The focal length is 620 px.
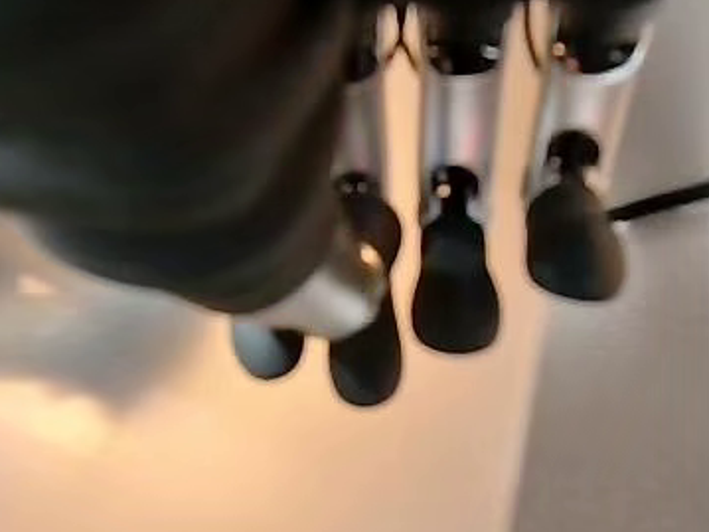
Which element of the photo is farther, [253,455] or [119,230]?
[253,455]

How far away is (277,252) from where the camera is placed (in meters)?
0.071

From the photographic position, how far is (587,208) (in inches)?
5.06

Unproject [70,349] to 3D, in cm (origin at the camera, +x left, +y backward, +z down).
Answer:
(7.7, -17.0, 2.3)

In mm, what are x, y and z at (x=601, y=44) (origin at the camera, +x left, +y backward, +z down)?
(-45, -119, -39)

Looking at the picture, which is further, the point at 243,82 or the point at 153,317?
the point at 153,317

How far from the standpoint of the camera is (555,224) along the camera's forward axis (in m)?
0.129

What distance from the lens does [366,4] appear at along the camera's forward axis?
3.32 inches

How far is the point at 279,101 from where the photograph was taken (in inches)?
2.43

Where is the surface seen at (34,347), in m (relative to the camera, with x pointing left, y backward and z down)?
(0.084, -0.165, 0.022)

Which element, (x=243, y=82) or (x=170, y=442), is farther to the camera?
(x=170, y=442)

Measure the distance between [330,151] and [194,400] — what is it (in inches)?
4.88

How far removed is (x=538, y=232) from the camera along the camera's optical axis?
130mm

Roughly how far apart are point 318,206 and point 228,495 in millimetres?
126

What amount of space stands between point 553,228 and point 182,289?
0.085 meters

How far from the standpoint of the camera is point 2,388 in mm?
157

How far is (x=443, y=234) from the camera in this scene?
5.63 inches

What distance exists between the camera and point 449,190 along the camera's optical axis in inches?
5.72

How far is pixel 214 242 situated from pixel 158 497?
4.96 inches

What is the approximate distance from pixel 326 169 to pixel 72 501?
12.6cm

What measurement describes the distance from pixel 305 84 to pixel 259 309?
29 mm
